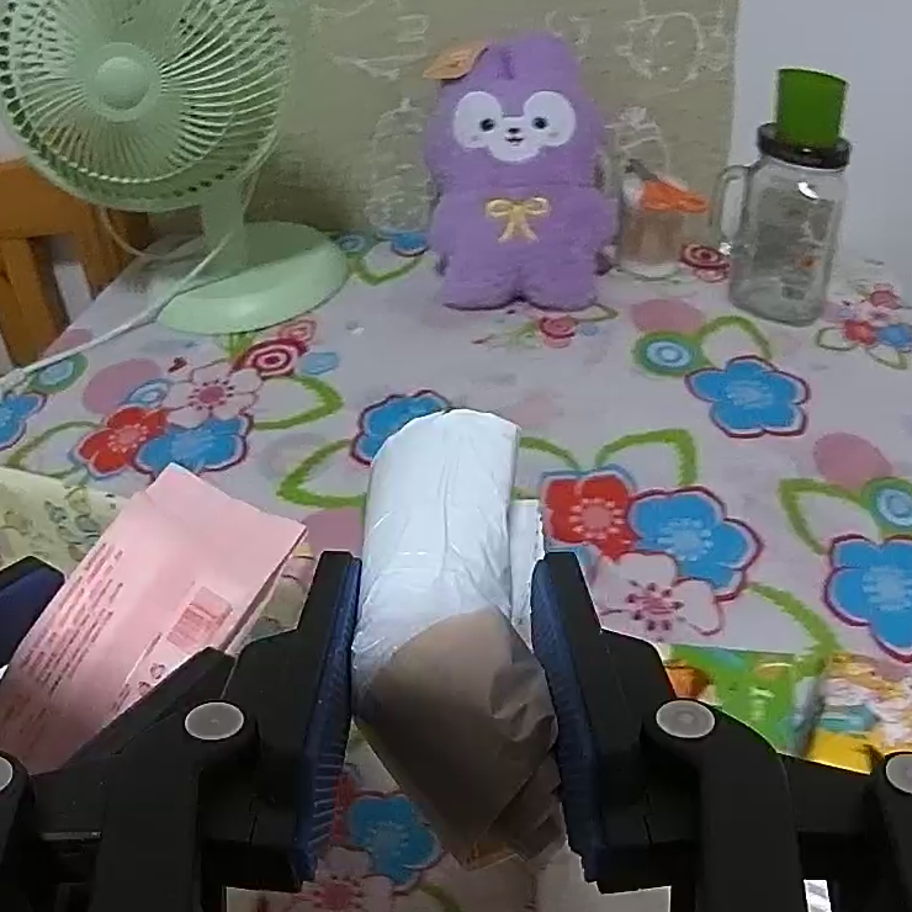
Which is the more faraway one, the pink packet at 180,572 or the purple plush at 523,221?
purple plush
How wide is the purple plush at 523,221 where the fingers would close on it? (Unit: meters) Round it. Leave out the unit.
0.12
